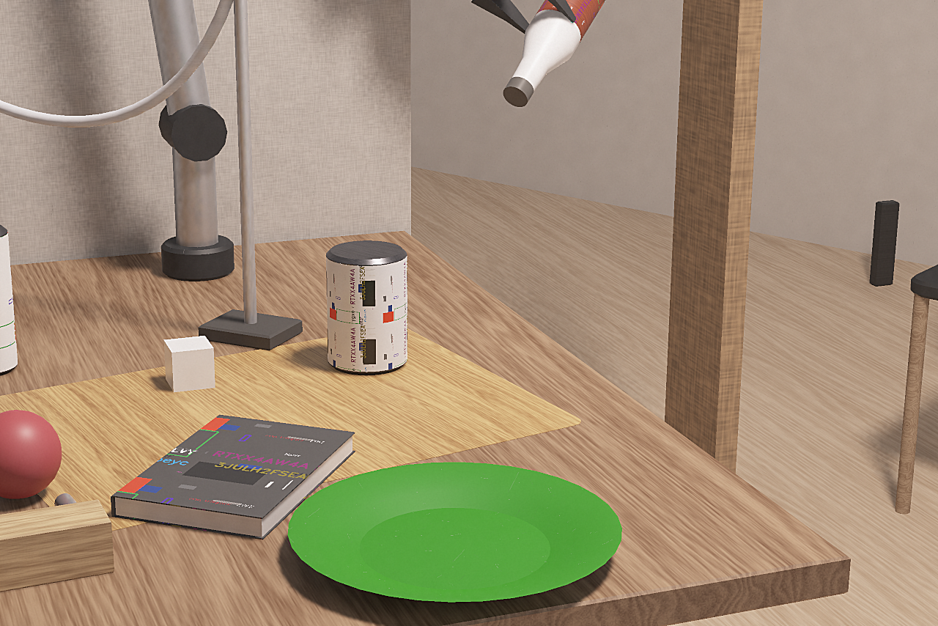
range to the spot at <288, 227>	7 ft
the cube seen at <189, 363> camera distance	5 ft
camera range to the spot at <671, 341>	10 ft
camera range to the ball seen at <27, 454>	4 ft
